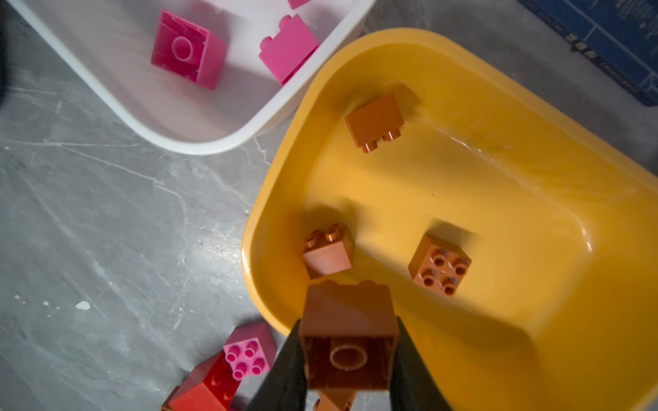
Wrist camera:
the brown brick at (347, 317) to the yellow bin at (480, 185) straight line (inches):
5.9
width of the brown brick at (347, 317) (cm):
3.1
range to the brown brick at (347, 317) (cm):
7.6
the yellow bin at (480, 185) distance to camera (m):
0.174
